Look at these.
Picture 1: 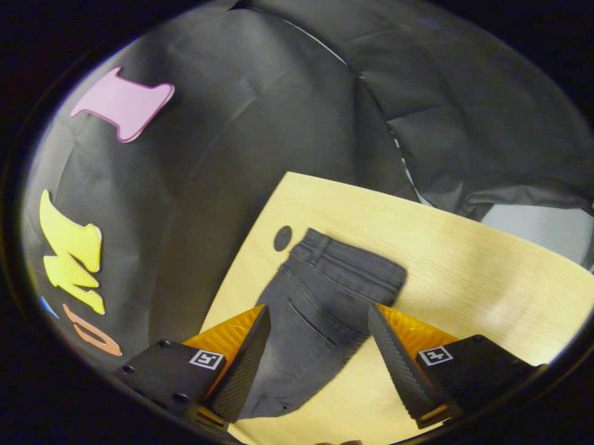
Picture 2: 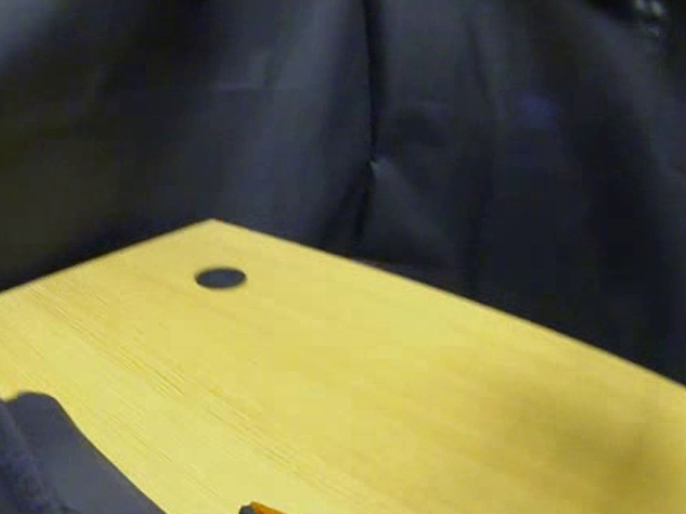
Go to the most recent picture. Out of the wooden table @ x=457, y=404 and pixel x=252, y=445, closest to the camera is pixel x=252, y=445.
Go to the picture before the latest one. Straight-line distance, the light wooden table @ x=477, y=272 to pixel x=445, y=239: 2.2 inches.
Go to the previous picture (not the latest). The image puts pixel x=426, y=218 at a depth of 7.8 inches.
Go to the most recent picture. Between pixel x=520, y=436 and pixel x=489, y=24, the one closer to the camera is pixel x=520, y=436.
